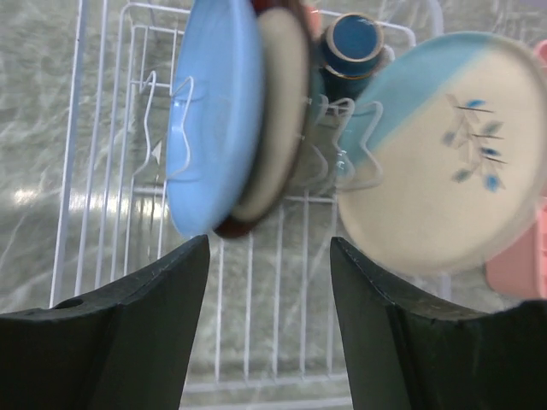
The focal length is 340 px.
1. Could you check which is nearer to the camera, the spot at (114,347) or the spot at (445,197)?
the spot at (114,347)
2. how far the spot at (114,347) from the spot at (214,144)
Measure in millimeters. No need to be exact.
225 mm
3. Ranking the spot at (85,86) and the spot at (214,144) by distance from the camera, which comes out farther?
the spot at (85,86)
4. If I'm looking through this camera, how far away is the spot at (17,196) (millimeters)? No need to be exact.
328 mm
5. How do the spot at (119,265) and the spot at (497,279) compare, which is closer to the camera?
the spot at (119,265)
6. Calculate the distance from the spot at (85,86) to the spot at (119,265). Measure in millimeters. No need to be exact.
192 mm
7. What's the as-the-crow-flies distance from the spot at (497,279) to the spot at (445,197) (millimeters)? No need to be exact.
212 mm
